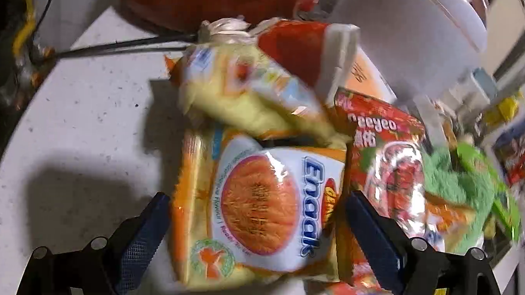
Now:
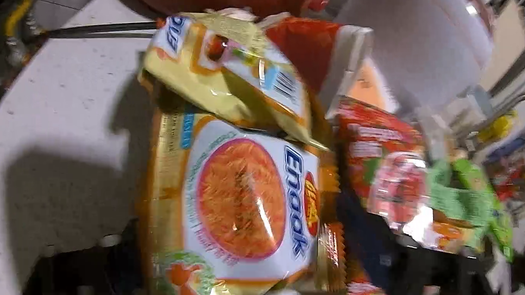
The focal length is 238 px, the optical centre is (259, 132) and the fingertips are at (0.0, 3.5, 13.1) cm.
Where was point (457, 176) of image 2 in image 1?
[460, 160]
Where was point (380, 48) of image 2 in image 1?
[374, 41]
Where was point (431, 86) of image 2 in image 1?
[427, 74]
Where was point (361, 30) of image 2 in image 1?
[347, 28]
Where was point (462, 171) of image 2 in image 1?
[464, 155]
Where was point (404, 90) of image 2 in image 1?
[401, 79]
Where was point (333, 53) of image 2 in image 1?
[323, 52]
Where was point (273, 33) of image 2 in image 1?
[265, 38]
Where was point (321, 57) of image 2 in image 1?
[312, 57]
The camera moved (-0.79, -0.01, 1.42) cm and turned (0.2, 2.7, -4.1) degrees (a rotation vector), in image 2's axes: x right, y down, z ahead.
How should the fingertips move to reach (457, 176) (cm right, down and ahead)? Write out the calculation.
Match in image 1: (460, 160)
Lens distortion: too large to triangulate
Depth by eye: about 18.8 cm
Right of the camera: about 21.5 cm
Down from the camera: about 4.7 cm
From the fingertips = (right, down, depth) - fingertips = (21.5, 4.7, 18.8) - (0.0, 3.5, 13.1) = (21.5, 1.2, 5.7) cm
Between the fingers? no
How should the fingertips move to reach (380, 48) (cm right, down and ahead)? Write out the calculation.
Match in image 1: (374, 41)
Lens distortion: significant, but it mostly cancels in the depth
Without the rotation = (374, 41) rotated by (-0.2, -2.7, 4.1) degrees = (366, 52)
Disparity in x = 366 - 380 = -14 px
Pixels from centre = 366 - 259 = 107 px
Depth = (focal length * move right - pixels from centre * move ahead) / disparity = (238 * (-0.79) - 107 * 1.42) / (-14) = (-188.02 - 151.94) / (-14) = -339.96 / (-14) = 24.3 cm
Right of the camera: about 14.4 cm
Down from the camera: about -10.0 cm
From the fingertips = (right, down, depth) - fingertips = (14.4, -10.0, 24.3) - (0.0, 3.5, 13.1) = (14.4, -13.5, 11.2) cm
Between the fingers? no
